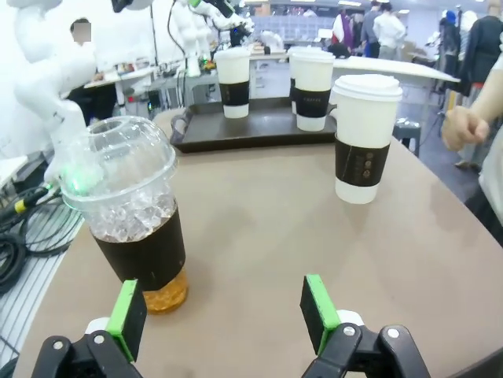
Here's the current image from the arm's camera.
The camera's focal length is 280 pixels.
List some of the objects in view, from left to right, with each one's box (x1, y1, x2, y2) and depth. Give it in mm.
- white table: [0, 156, 28, 188], 807 mm
- clear plastic iced cup: [61, 117, 188, 313], 162 mm
- white table: [84, 67, 156, 115], 1928 mm
- white table: [149, 71, 218, 109], 2145 mm
- dark serving tray: [171, 98, 336, 153], 661 mm
- white paper coffee cup: [215, 47, 251, 118], 612 mm
- white table: [250, 50, 288, 98], 1995 mm
- white paper coffee cup: [292, 52, 335, 132], 520 mm
- white paper coffee cup: [332, 75, 402, 204], 295 mm
- white table: [334, 57, 460, 125], 1626 mm

